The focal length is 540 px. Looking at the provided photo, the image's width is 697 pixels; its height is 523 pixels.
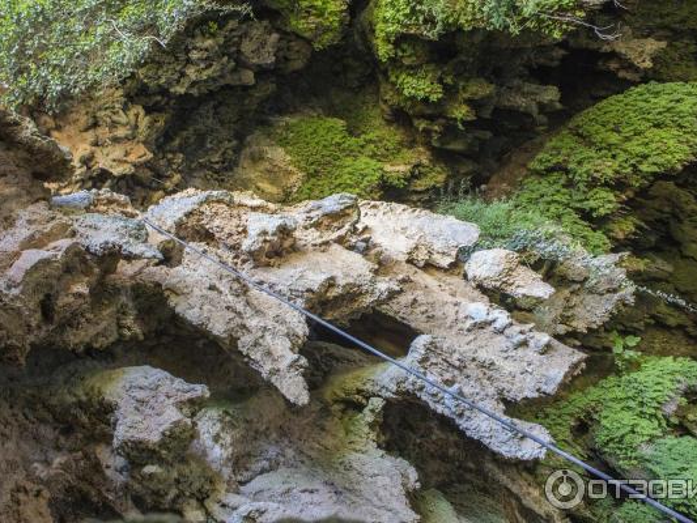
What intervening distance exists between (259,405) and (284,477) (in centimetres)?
49

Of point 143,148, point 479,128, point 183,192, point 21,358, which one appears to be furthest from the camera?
point 479,128

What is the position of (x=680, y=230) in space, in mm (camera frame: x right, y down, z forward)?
(4367, -404, 7083)

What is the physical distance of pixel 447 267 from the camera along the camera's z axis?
4.87m

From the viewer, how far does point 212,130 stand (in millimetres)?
6287

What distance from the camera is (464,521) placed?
359 centimetres

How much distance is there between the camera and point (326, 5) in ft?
20.3

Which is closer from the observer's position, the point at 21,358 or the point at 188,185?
the point at 21,358

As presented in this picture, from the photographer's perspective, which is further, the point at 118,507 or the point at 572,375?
the point at 572,375

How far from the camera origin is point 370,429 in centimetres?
355

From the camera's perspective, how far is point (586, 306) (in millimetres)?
5534

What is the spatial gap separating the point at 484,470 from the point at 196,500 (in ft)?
6.92

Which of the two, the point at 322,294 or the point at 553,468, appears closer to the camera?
the point at 322,294

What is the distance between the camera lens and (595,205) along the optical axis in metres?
6.59

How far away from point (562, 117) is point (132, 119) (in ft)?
18.4

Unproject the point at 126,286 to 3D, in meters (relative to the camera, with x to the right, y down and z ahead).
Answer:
(-1.30, 0.15, 3.15)

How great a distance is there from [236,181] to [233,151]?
1.26 ft

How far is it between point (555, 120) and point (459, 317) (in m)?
4.48

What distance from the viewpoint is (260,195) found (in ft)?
20.9

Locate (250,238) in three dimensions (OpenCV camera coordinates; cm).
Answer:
(-69, -16, 377)

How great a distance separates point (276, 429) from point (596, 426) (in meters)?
3.44

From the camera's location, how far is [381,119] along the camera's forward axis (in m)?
7.03

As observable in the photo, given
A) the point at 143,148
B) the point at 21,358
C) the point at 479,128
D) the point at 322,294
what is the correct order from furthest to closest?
the point at 479,128 > the point at 143,148 > the point at 322,294 > the point at 21,358
